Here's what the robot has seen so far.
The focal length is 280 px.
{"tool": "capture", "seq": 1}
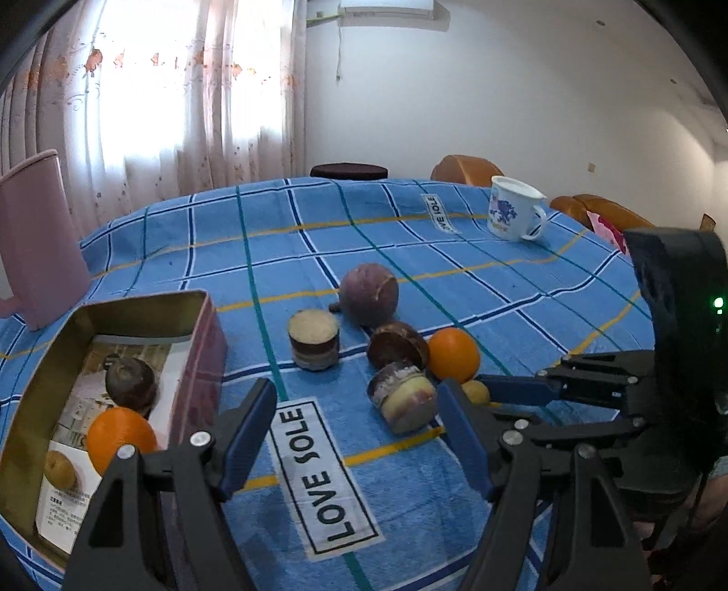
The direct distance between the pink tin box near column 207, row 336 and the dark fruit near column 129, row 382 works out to 0.066 meters.
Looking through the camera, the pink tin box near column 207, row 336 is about 0.156 meters away.
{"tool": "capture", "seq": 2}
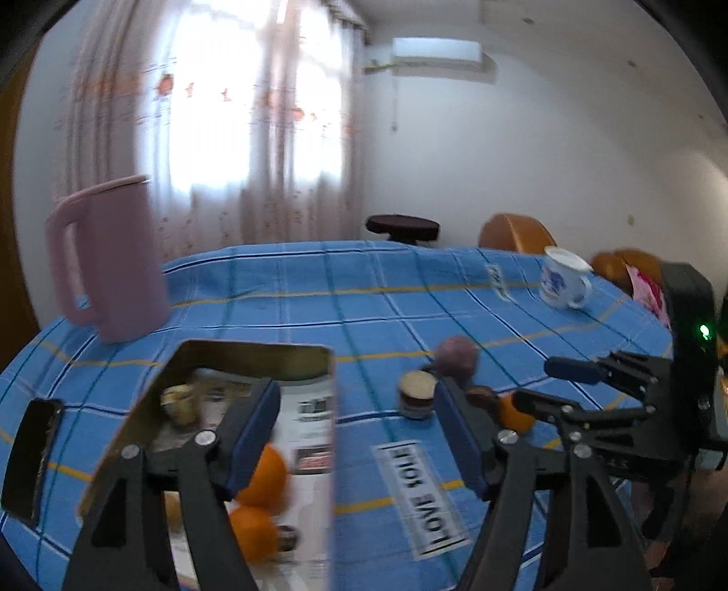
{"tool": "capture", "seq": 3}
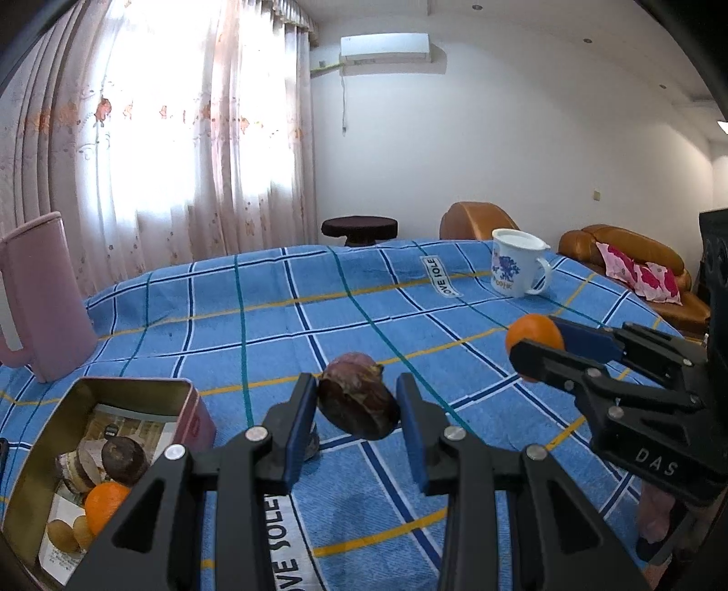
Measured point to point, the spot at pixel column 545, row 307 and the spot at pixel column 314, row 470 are 0.409 meters apart.
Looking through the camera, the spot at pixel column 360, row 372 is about 0.110 meters away.
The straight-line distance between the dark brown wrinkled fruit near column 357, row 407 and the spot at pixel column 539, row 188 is 2.805 meters.
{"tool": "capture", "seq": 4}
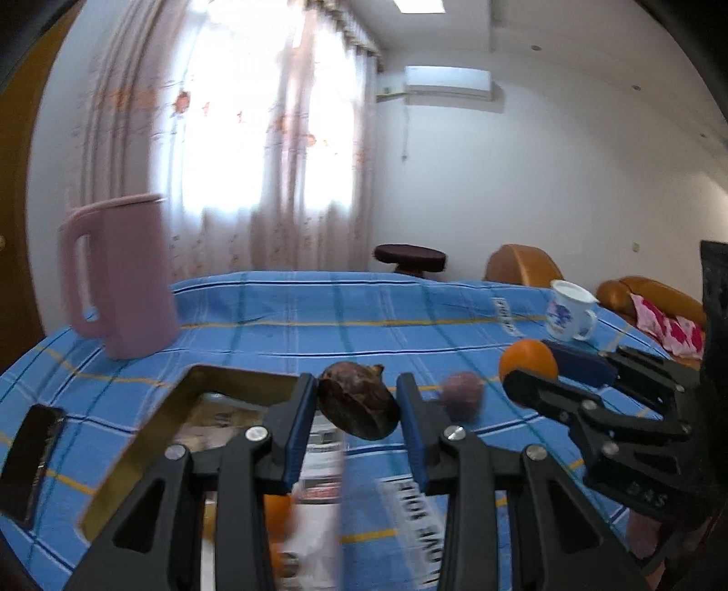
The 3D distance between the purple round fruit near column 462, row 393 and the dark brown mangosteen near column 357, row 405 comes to 0.166 meters.
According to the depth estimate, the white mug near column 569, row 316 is 0.408 meters from the camera.
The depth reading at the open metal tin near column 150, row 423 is 0.155 meters.
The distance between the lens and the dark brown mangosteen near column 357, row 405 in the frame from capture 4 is 0.105 meters.
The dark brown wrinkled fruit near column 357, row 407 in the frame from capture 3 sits 0.102 meters from the camera.
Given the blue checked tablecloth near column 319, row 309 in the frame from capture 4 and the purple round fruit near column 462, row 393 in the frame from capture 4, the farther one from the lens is the blue checked tablecloth.
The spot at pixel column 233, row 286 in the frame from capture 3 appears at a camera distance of 0.381 meters.
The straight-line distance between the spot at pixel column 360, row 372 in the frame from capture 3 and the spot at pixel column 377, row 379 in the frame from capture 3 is 0.008 meters.
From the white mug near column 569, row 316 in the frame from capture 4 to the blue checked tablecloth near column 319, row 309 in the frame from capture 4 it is 0.458 meters.
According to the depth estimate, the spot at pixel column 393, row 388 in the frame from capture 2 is 0.254 meters from the camera.
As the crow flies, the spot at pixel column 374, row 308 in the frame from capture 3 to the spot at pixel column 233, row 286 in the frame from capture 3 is 0.209 meters.
